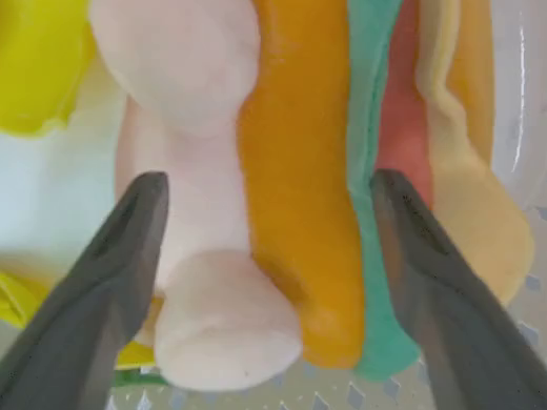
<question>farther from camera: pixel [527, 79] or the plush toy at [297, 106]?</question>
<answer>Pixel [527, 79]</answer>
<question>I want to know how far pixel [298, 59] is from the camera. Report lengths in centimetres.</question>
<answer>10.5cm</answer>
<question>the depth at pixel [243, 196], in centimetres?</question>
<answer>11.8cm</answer>
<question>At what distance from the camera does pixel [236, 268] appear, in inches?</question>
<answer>4.6in</answer>
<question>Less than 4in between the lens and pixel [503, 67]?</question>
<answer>No</answer>
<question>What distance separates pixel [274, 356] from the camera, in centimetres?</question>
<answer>11.1cm</answer>
